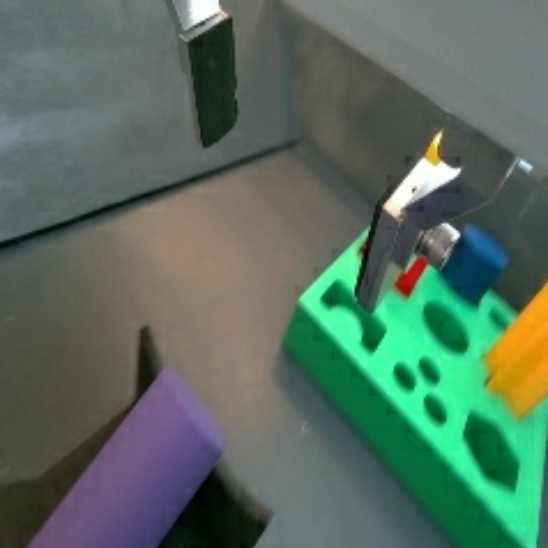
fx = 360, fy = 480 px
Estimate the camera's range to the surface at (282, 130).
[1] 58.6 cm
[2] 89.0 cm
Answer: 1
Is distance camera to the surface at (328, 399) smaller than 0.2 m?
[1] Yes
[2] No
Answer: 2
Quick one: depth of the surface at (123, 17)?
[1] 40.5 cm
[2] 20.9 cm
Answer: 1
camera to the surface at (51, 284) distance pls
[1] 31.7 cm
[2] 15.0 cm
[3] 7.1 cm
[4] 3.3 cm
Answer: 1
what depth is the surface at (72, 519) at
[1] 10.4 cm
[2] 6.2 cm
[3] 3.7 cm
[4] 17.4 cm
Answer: 4
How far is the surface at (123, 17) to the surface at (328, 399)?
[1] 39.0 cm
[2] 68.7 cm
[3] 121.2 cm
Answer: 1
